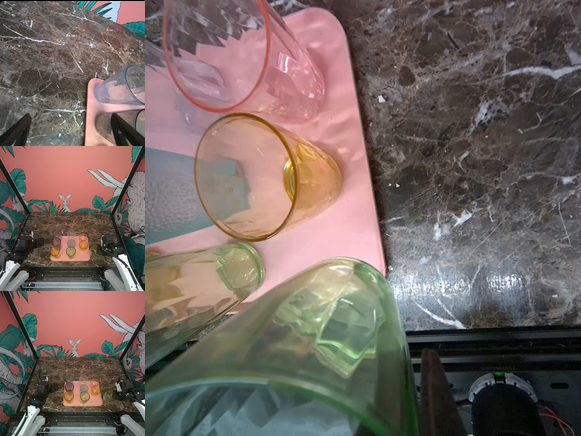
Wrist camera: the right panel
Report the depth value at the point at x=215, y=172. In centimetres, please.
The point at x=215, y=172 sits about 21.7 cm away.
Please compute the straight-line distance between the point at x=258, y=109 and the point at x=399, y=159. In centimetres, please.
I get 12.1 cm.
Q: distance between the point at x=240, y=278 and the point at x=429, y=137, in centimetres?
Just about 24.3 cm.
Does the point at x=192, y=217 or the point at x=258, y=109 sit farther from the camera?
It's the point at x=192, y=217.
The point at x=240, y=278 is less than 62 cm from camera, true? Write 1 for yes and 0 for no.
1
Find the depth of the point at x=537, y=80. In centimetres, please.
19.0 cm or so.
